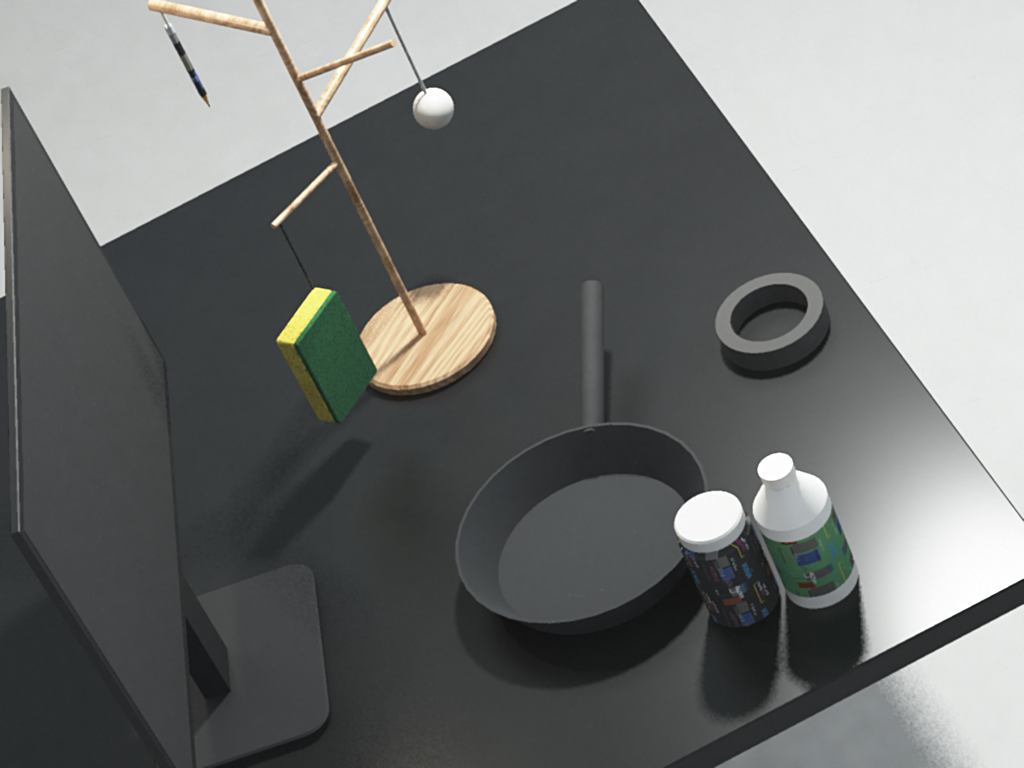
distance the jar at (726, 559) and the pencil at (186, 63)
1) 2.4 ft 2) 3.7 ft
Answer: 1) 2.4 ft
What's the distance to the pan at (581, 514) from the camera position?
1) 14.7 ft 2) 10.4 ft
Answer: 2) 10.4 ft
Work out how far the jar at (726, 559) is from the camera's viewpoint.
1) 4.5 ft 2) 9.6 ft
Answer: 2) 9.6 ft
